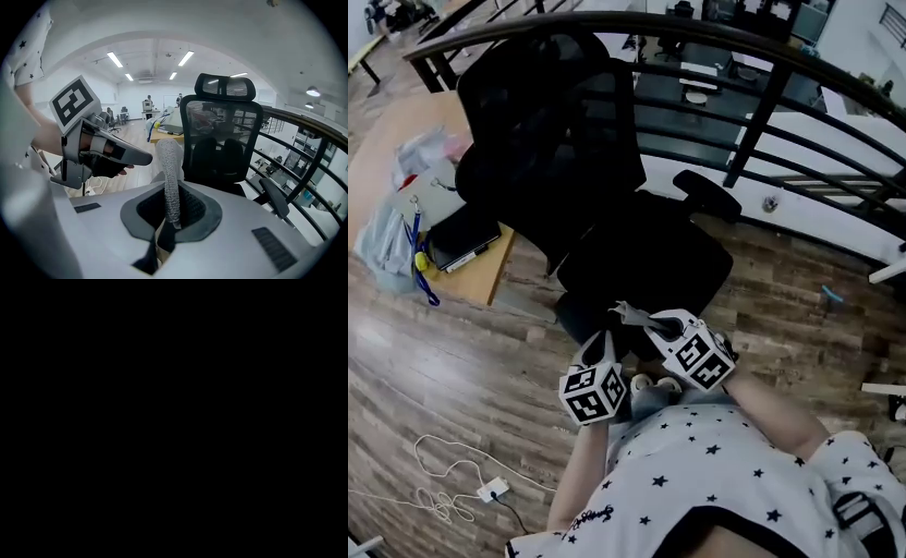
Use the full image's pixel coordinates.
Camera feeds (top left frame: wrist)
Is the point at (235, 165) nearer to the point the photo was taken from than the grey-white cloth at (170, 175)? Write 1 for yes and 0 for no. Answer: 0
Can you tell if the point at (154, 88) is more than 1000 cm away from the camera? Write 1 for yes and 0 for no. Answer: 0
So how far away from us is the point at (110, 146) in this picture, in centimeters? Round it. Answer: Around 10 cm.
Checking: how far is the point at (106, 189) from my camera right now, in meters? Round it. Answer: 0.83 m or so.
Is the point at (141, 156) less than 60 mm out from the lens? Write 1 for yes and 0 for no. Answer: 0
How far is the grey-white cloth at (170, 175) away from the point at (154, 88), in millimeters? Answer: ~6082 mm
